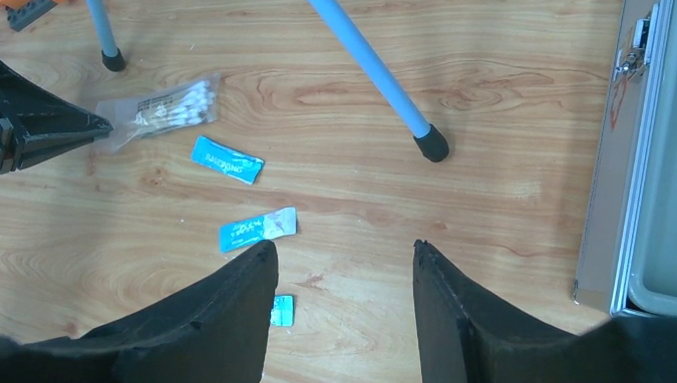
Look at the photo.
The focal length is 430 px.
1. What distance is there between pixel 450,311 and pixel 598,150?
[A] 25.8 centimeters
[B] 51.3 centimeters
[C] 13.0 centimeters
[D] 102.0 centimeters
[A]
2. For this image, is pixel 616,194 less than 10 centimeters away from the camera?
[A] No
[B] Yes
[A]
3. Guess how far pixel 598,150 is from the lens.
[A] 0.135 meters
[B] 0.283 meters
[B]
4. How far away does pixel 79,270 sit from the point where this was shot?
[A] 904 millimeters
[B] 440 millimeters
[B]
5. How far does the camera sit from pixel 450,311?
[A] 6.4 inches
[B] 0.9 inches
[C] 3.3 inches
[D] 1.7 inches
[C]
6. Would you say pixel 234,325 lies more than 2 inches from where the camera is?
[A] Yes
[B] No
[A]
